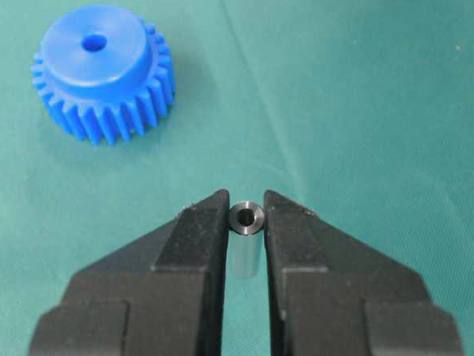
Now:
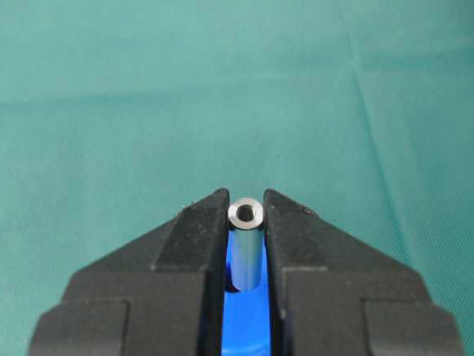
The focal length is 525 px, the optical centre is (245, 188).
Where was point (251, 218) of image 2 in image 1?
moved
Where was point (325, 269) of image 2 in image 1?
on the gripper
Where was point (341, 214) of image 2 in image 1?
[192, 21]
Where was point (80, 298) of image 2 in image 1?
on the gripper
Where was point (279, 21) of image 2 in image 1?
out of view
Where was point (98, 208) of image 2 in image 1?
[1, 39]
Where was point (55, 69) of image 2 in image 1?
out of view
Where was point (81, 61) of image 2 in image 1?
out of view
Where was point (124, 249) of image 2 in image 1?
on the gripper
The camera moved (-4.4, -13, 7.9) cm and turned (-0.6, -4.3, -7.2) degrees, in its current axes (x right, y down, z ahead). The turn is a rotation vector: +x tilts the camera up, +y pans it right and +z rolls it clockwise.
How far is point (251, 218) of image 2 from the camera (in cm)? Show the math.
In image 1: it moved, so can't triangulate
Depth ≈ 14.4 cm
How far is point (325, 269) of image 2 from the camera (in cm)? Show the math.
In image 1: it moves with the camera, so can't triangulate
Depth ≈ 9.8 cm
